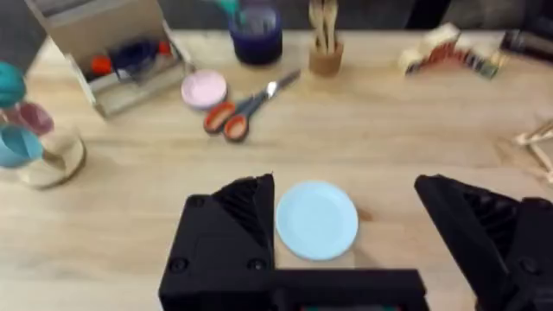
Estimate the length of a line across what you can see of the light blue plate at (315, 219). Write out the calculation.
Physical span ≈ 11.4 cm
Edge pixels: (317, 180), (317, 260)
Span in the image = 260 - 180 = 80 px
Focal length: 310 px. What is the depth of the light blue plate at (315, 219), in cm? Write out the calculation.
Distance = focal length * physical span / span in the image = 310 * 11.4 / 80 = 44.2 cm
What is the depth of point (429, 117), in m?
0.532
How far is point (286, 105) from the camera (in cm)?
55.4
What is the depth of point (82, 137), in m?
0.528
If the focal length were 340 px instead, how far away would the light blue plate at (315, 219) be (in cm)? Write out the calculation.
Distance = focal length * physical span / span in the image = 340 * 11.4 / 80 = 48.5 cm
